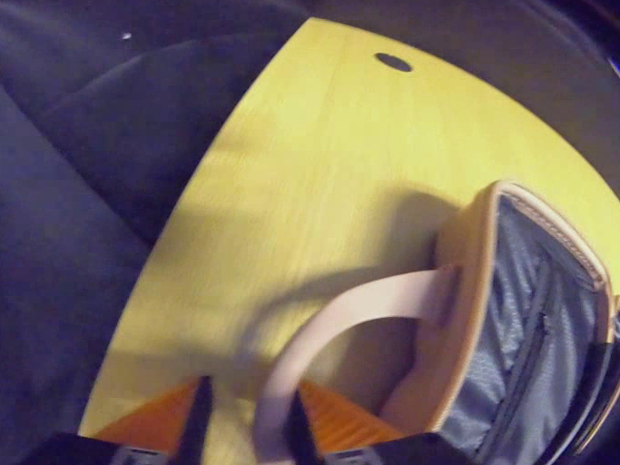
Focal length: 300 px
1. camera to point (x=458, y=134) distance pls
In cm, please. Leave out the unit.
30.5
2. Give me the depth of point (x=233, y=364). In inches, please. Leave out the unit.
5.9
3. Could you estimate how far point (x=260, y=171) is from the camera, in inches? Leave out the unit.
8.6
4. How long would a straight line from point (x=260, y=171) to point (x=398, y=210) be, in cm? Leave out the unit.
11.5
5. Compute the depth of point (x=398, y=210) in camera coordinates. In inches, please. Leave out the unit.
8.9
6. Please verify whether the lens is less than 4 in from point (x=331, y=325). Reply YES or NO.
NO
